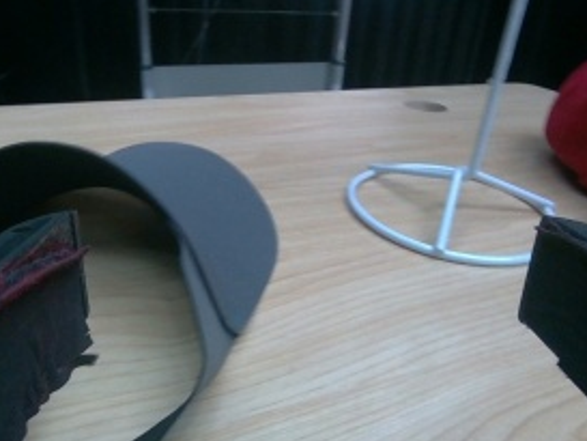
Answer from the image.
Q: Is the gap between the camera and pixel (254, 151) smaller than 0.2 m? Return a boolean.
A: False
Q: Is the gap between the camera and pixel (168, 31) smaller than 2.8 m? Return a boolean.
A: True
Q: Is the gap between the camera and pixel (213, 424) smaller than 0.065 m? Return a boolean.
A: False
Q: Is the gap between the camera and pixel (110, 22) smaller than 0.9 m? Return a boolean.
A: False
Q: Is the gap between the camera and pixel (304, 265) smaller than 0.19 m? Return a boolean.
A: False
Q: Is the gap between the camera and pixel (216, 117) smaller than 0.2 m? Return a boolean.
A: False
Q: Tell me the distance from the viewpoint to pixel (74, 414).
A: 0.160 m.
